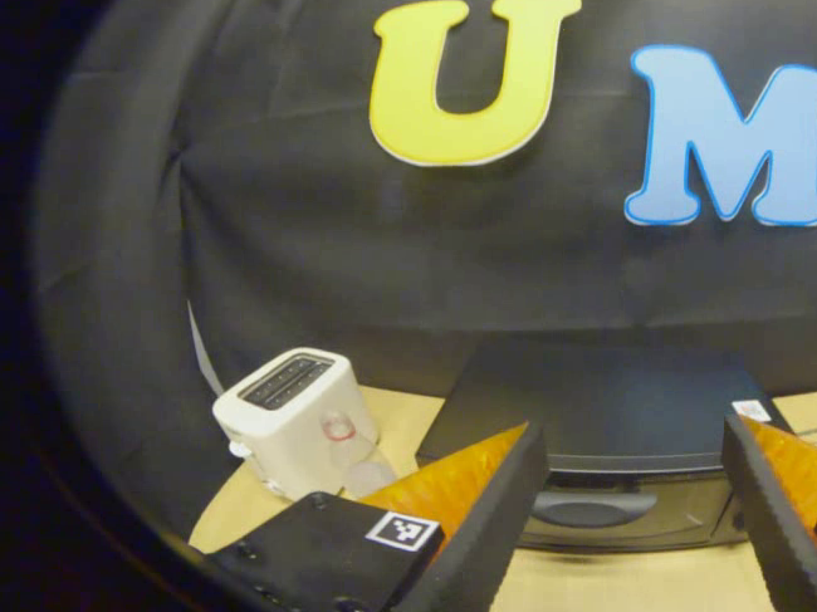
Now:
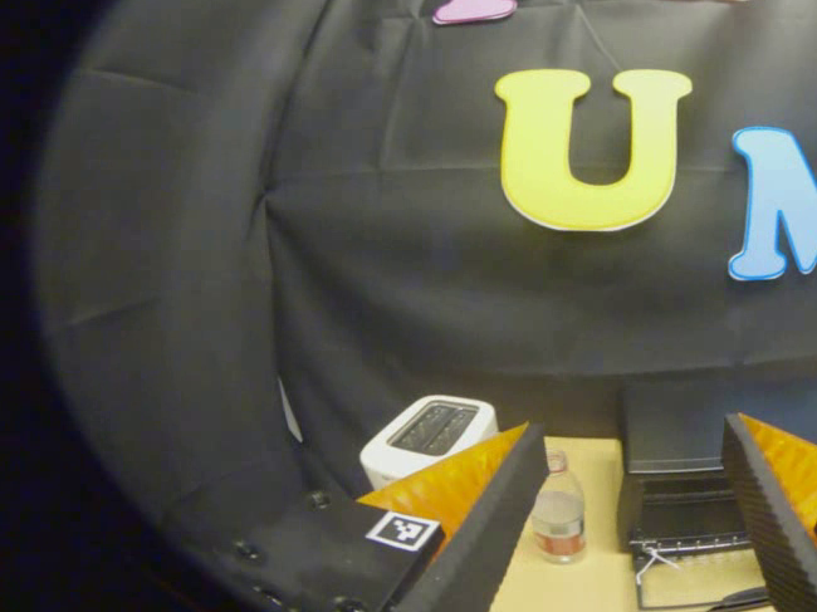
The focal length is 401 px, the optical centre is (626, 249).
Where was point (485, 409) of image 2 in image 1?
[340, 362]
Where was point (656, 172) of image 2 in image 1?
[530, 96]
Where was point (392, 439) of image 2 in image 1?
[245, 392]
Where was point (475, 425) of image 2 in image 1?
[324, 379]
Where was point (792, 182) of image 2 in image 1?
[708, 110]
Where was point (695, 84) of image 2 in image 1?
[587, 2]
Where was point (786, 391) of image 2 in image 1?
[673, 367]
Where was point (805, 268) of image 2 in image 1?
[725, 213]
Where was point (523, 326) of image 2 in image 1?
[395, 276]
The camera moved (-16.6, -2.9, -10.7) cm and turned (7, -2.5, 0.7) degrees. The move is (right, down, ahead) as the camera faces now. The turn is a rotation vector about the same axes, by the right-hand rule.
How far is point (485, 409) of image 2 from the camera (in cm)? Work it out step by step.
Same point in image 1: (340, 362)
Lens distortion: too large to triangulate
Depth ≈ 53.5 cm
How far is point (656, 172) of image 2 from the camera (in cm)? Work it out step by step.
Same point in image 1: (530, 96)
Lens distortion: too large to triangulate
Depth ≈ 67.7 cm
